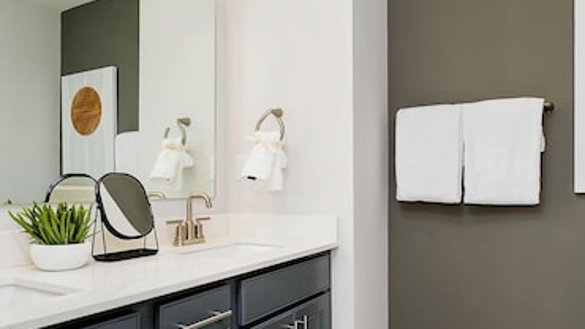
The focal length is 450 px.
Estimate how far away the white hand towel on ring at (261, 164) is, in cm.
190.4
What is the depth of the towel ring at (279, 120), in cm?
200.2
